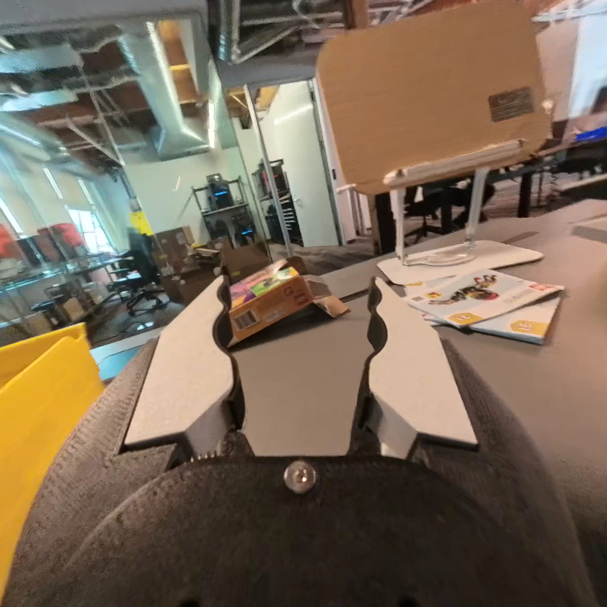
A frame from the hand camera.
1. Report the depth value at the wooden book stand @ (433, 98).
~38.9 cm
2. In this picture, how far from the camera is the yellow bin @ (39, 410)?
~17.3 cm
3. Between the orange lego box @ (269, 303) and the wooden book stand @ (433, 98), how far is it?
~40.0 cm
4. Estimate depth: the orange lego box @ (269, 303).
~33.7 cm
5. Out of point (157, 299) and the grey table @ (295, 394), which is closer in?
the grey table @ (295, 394)
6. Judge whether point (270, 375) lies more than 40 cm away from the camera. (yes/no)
no
